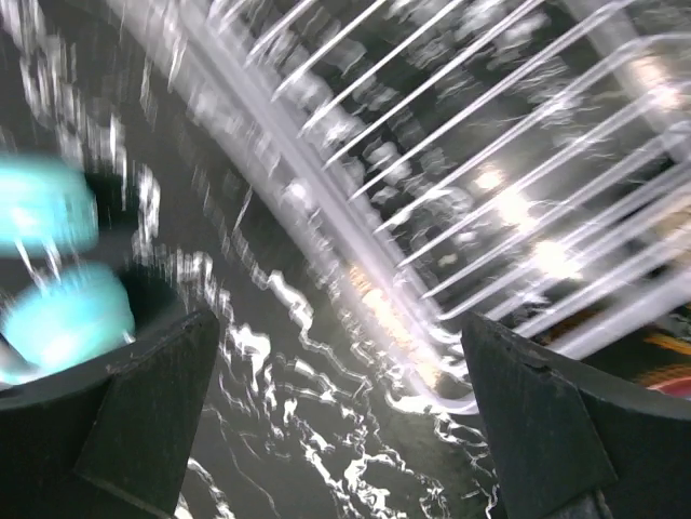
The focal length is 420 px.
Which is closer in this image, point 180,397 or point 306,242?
point 180,397

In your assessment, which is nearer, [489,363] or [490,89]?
[489,363]

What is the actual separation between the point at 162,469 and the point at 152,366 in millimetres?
28

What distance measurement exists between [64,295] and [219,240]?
0.372 feet

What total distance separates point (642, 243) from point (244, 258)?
297 mm

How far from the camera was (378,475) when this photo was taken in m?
0.36

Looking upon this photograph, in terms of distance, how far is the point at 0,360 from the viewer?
0.33 metres

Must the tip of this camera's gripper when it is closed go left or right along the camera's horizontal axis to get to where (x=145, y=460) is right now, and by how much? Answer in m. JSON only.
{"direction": "left", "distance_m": 0.044}

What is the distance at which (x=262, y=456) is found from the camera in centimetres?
37.0

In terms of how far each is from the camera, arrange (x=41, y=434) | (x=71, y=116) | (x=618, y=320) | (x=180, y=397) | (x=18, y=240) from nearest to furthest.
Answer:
(x=41, y=434), (x=180, y=397), (x=18, y=240), (x=618, y=320), (x=71, y=116)

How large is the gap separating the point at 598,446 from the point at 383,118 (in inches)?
10.68

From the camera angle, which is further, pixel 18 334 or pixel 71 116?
pixel 71 116

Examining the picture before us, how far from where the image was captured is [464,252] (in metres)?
0.32

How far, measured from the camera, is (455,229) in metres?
0.31

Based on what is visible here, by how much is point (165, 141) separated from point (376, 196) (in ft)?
0.56

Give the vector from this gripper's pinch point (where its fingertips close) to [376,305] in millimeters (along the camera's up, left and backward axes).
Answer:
(-14, -25, -182)

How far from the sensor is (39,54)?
32.9 cm

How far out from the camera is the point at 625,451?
64 mm

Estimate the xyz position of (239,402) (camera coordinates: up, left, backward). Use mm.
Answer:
(-120, 93, -363)

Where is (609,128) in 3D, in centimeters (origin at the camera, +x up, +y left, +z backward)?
(9.3, -18.1, -28.7)

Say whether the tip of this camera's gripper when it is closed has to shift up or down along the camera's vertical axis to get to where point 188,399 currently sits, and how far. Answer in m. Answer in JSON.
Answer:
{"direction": "down", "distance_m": 0.020}

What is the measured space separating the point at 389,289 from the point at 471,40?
186 mm

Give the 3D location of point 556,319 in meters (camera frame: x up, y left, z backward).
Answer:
(-0.042, -0.158, -0.315)

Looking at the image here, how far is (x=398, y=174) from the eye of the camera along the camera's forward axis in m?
0.31

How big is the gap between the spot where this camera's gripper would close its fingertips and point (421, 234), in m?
0.18

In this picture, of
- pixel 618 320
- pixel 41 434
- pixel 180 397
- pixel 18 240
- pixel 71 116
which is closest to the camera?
pixel 41 434

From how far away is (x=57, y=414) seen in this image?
6.5 cm
